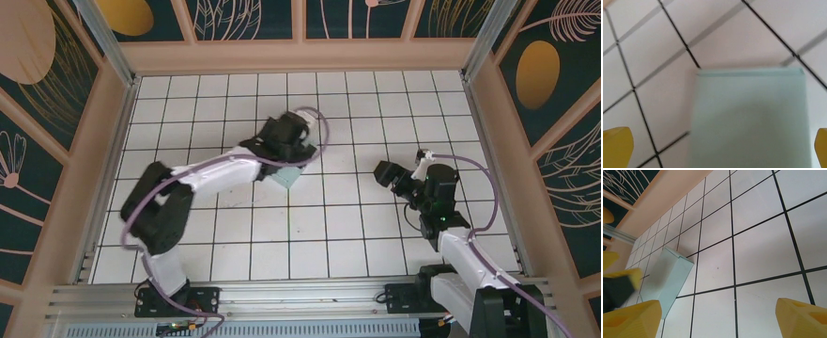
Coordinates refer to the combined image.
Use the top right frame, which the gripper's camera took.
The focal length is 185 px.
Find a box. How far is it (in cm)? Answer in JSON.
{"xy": [749, 120], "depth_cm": 19.7}
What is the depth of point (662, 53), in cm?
26.9
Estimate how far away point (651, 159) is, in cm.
22.3
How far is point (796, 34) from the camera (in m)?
0.208
